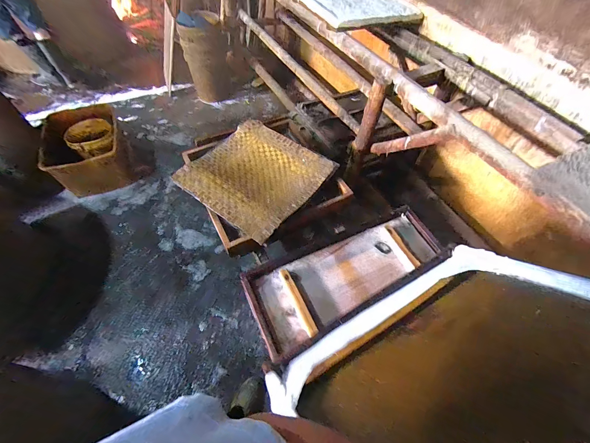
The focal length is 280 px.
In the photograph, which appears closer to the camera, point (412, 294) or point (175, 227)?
point (412, 294)

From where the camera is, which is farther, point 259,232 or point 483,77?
point 483,77

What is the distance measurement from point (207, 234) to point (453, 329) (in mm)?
1429

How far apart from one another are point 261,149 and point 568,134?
113.1 cm

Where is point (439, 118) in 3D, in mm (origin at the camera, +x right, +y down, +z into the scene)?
(529, -379, 1043)

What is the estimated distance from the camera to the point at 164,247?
161.0cm

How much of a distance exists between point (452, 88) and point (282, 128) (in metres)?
0.835

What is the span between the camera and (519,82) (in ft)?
3.722

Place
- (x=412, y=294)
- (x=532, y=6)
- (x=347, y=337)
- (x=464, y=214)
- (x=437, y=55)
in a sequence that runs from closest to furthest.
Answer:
(x=347, y=337)
(x=412, y=294)
(x=532, y=6)
(x=437, y=55)
(x=464, y=214)

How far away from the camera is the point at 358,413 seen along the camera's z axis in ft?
1.428

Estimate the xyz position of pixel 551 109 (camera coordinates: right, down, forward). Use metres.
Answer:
(0.972, -0.425, 1.077)

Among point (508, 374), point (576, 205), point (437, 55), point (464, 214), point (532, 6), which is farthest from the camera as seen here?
point (464, 214)

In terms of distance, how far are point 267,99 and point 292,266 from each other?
2196mm

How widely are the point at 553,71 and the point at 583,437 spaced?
122.1 cm

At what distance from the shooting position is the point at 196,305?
1.431 m

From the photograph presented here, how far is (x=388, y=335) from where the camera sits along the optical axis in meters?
0.537

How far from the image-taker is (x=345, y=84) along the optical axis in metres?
2.200

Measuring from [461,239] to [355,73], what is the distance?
1.196 meters

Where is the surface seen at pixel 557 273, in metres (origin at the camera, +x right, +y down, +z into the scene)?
(0.505, 0.100, 0.546)

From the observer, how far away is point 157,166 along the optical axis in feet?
6.623

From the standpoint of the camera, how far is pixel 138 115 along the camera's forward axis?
7.699ft

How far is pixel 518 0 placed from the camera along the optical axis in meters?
1.057

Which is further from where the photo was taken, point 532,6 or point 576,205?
point 532,6
